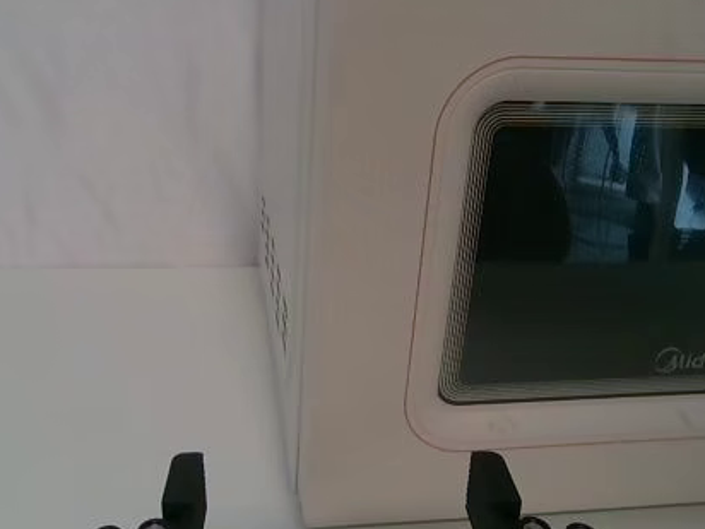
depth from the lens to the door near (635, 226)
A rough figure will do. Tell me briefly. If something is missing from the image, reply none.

Around 27 centimeters.

